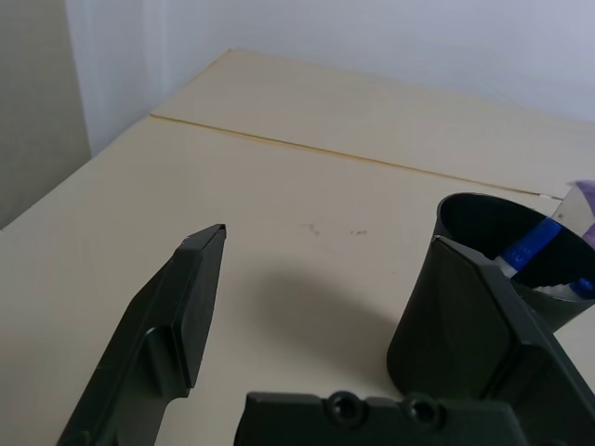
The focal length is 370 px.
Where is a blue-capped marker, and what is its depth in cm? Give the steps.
Position in the image: (530, 247)
Opposite edges: (509, 265), (553, 220)
Apparent size = √((553 − 509)² + (265 − 220)²) = 63 px
Real size ≈ 3.3 cm
Depth = focal length × real size ÷ apparent size = 370 × 3.3 ÷ 63 = 19.4 cm
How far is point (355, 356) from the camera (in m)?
0.254
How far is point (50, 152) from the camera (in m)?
0.640
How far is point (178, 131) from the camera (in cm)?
47.4
